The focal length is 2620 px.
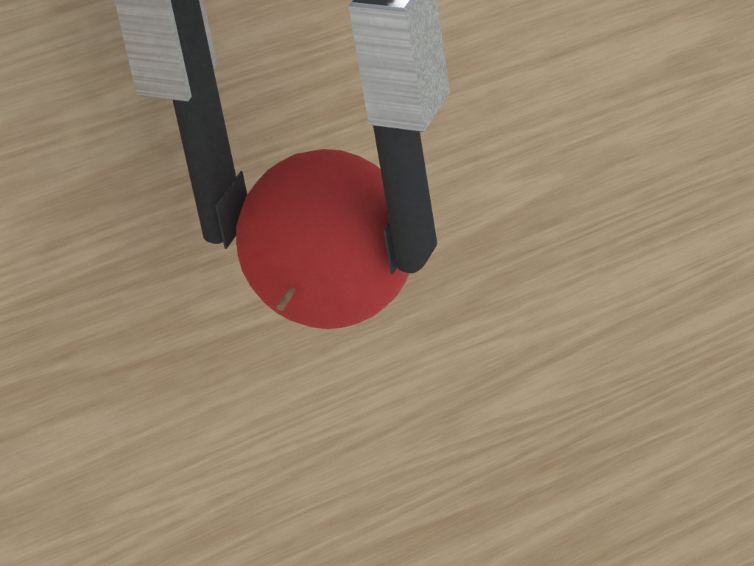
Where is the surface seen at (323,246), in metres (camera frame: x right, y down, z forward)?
(-0.018, -0.012, 0.893)

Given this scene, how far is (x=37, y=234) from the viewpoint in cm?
92.7

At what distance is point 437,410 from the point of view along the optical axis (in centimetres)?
109.5

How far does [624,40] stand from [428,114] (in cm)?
24.3

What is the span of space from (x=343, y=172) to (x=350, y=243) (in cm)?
2.6

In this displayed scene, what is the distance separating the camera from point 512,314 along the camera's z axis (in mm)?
1100

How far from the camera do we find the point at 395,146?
86.4 cm

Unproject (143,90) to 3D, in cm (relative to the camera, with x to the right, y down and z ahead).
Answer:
(-8.0, -6.6, 89.1)

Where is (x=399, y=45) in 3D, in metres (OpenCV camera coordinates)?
(0.007, -0.076, 0.834)

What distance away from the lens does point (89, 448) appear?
3.224 feet

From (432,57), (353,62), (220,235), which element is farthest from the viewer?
(353,62)

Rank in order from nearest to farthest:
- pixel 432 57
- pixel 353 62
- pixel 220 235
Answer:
pixel 432 57
pixel 220 235
pixel 353 62

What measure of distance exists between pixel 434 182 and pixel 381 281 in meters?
0.144

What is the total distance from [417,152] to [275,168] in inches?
2.41

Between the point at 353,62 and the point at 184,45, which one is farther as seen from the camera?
the point at 353,62

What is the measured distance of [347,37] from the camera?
981mm

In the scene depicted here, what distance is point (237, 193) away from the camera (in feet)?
3.038

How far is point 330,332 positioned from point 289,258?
0.472 feet

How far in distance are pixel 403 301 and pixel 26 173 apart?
0.658ft

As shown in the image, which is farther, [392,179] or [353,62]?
[353,62]

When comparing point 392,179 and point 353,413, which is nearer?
point 392,179

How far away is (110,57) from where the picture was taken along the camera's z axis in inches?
36.06

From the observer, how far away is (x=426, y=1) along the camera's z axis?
0.838m
